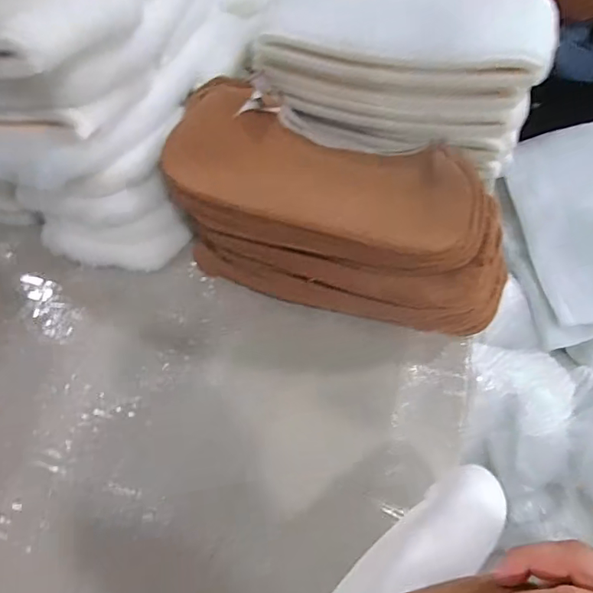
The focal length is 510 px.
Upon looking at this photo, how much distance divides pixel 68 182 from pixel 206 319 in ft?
0.926

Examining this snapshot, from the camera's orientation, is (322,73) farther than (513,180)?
No

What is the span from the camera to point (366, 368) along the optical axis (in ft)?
2.417

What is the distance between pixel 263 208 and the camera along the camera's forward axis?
71.5 centimetres

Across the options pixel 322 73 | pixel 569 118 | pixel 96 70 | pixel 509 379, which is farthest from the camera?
pixel 569 118

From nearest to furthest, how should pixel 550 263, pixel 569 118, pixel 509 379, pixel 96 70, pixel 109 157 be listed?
pixel 96 70 < pixel 109 157 < pixel 509 379 < pixel 550 263 < pixel 569 118

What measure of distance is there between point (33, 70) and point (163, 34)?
250mm

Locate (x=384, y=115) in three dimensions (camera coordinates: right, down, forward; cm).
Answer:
(15.5, -31.8, 88.3)

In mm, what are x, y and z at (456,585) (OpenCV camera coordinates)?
(108, 194, 339)

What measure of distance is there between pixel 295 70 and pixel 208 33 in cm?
15.4

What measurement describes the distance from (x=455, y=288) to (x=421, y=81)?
0.363m

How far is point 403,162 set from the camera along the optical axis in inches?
29.68

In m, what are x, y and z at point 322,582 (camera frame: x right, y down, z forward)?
(0.031, 0.338, 0.601)

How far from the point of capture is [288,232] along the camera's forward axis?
71.5 cm

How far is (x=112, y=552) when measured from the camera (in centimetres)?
60.1

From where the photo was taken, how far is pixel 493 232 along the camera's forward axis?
0.762m

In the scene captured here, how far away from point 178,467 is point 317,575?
0.722 feet

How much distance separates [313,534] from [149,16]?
2.371 feet

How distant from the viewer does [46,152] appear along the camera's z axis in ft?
2.125

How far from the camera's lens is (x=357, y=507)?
2.098ft

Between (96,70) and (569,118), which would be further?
(569,118)

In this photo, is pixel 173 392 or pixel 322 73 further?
pixel 322 73

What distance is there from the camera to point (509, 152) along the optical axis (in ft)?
2.878
